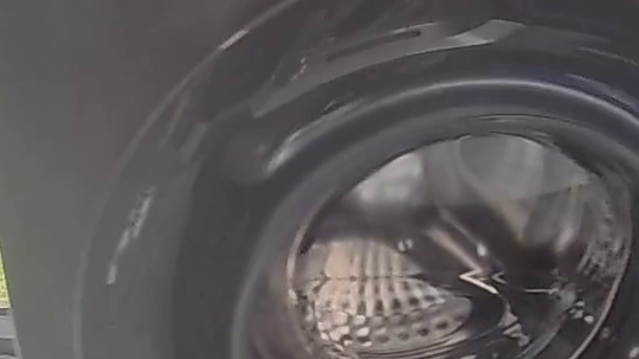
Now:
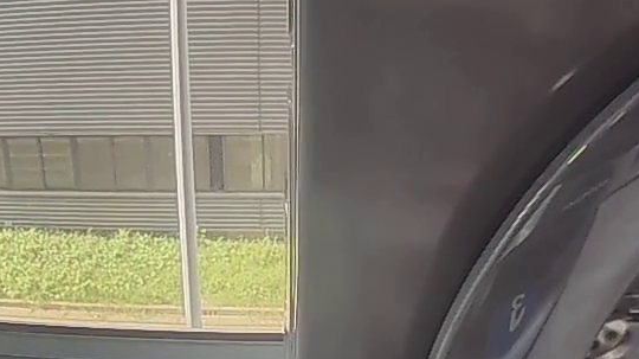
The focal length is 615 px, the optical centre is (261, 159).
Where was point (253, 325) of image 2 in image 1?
hidden
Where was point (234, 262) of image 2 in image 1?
hidden
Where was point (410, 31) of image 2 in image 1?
[49, 29]
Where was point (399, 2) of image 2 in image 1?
[39, 7]
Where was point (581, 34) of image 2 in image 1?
[198, 23]
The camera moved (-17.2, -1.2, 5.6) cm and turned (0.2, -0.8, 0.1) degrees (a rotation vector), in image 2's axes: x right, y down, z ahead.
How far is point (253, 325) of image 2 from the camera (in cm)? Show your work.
In image 1: hidden, so can't triangulate
Depth ≈ 107.1 cm
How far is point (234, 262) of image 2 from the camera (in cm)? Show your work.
In image 1: hidden, so can't triangulate
Depth ≈ 103.3 cm
